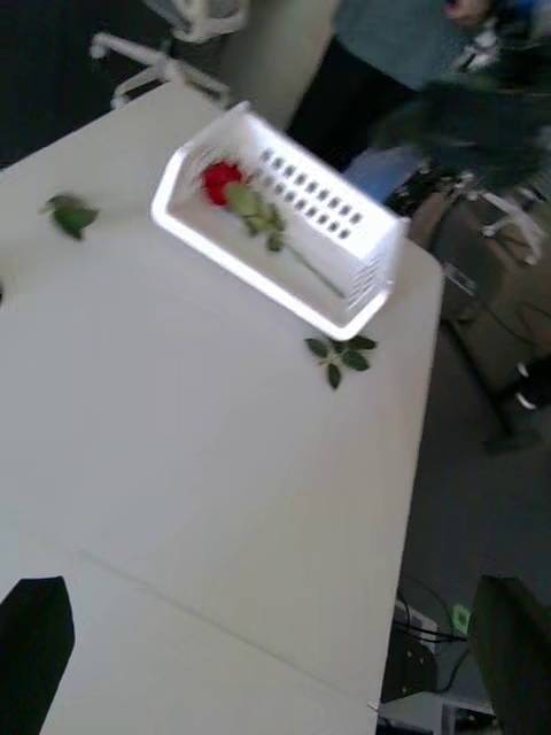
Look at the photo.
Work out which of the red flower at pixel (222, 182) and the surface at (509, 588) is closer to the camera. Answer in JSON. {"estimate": "surface at (509, 588)"}
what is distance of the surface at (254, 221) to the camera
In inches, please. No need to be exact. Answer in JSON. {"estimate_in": 30}
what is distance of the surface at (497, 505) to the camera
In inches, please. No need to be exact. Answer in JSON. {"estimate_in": 73}
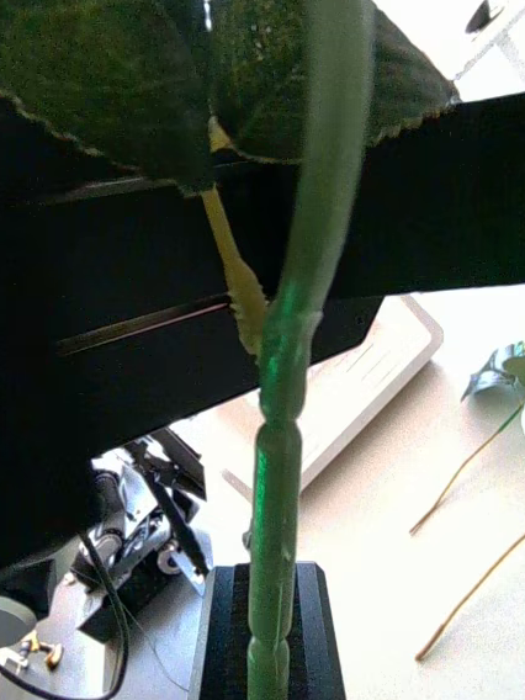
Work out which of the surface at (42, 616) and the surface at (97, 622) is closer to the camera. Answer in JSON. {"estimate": "surface at (42, 616)"}
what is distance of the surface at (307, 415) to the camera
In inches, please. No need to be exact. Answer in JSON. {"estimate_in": 33}
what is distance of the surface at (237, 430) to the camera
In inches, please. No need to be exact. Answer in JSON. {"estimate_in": 35}
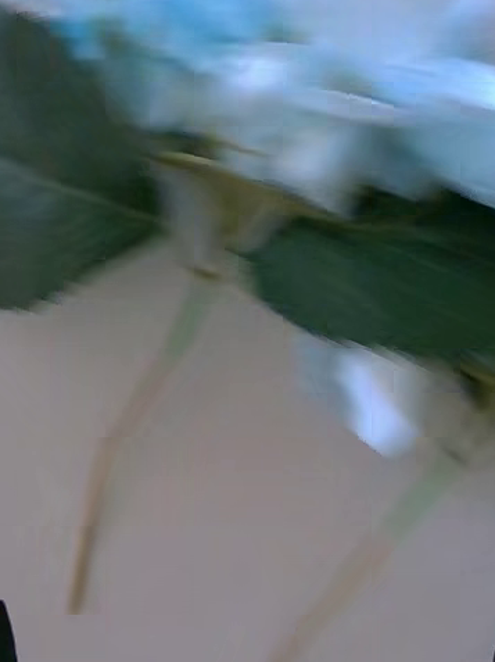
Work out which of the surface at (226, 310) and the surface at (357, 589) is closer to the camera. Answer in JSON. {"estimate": "surface at (226, 310)"}
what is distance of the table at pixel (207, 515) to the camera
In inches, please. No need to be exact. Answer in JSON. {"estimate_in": 10}
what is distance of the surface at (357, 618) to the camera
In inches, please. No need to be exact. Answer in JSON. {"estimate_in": 11}
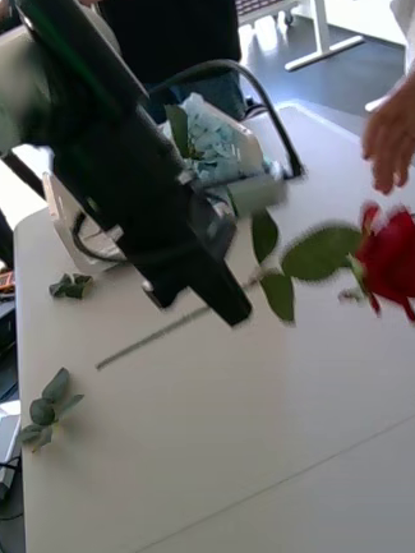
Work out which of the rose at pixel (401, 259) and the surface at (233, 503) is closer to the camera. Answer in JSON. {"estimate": "rose at pixel (401, 259)"}
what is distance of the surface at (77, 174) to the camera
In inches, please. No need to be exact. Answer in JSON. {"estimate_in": 14}
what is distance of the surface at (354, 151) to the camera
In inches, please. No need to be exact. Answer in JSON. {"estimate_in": 38}
